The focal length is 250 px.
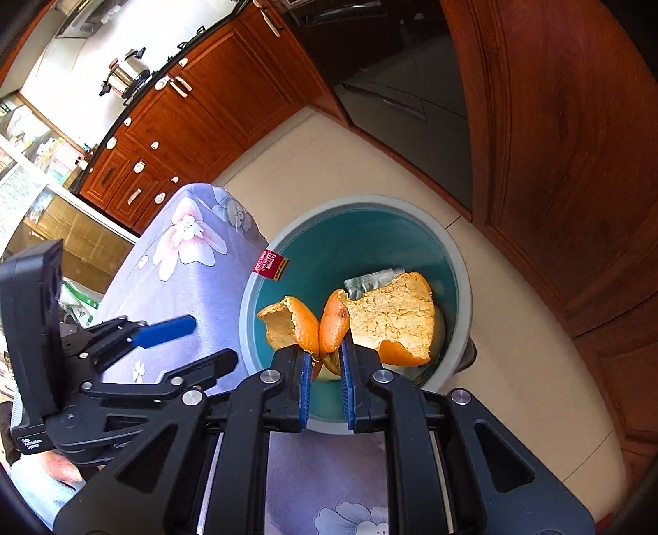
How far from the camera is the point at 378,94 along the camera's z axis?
490 millimetres

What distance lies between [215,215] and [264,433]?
0.426 m

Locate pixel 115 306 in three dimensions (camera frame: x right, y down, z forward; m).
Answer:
(-0.429, 0.084, 0.379)

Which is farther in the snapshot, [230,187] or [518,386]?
[230,187]

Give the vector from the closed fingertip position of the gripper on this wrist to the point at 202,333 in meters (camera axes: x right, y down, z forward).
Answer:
(-0.120, 0.029, 0.088)

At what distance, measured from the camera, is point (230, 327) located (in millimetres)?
251

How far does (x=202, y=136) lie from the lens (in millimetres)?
1069

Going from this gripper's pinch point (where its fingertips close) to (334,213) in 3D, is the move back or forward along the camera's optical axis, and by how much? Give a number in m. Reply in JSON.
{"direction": "forward", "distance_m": 0.149}

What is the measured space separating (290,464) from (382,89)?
65.7 cm

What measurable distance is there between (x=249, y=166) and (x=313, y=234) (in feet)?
3.905

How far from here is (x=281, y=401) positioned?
0.069m

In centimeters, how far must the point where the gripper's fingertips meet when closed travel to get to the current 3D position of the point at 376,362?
4.6

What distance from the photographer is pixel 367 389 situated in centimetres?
7.3

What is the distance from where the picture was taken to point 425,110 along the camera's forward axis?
384 mm

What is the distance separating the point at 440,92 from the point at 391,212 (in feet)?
0.843

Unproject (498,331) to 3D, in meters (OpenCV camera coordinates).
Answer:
(0.405, 0.154, 0.476)

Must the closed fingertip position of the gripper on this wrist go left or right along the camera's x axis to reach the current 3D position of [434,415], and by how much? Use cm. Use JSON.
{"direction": "right", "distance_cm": 3.2}

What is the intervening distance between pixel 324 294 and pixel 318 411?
19.8 centimetres

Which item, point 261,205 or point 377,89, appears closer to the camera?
point 377,89

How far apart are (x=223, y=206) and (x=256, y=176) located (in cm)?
81.6

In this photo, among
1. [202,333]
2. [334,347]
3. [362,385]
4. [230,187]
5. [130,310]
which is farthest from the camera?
[230,187]

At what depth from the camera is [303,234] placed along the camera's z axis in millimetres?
295

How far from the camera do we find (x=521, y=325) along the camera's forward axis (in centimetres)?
44.7

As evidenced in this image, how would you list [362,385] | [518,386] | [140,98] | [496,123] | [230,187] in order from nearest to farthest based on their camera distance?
[362,385] < [496,123] < [518,386] < [140,98] < [230,187]

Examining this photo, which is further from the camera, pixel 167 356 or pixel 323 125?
pixel 323 125

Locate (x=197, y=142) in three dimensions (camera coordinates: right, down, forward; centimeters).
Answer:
(-66.3, -63.6, 107.5)

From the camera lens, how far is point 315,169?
3.323ft
